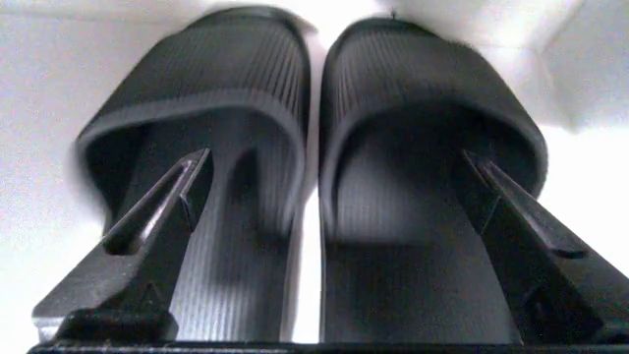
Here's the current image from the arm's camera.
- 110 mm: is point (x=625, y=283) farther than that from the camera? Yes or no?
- No.
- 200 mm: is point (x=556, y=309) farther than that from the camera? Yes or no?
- No.
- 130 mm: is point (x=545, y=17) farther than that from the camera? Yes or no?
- Yes.
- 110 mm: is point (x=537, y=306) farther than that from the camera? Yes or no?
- No.
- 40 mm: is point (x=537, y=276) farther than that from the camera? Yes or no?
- Yes.
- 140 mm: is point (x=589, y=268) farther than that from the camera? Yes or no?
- No.
